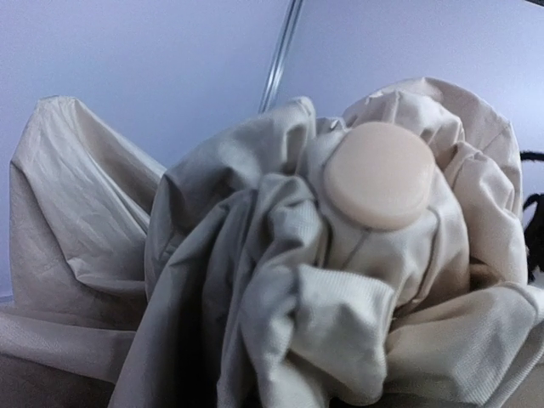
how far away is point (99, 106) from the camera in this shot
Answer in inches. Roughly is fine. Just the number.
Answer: 18
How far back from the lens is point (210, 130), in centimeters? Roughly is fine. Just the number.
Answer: 71
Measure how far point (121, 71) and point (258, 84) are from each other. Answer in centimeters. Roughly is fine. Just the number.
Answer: 43
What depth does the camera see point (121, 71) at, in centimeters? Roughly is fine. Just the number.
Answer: 46
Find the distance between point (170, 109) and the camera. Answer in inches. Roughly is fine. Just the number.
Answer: 23
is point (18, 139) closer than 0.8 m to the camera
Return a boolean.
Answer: True
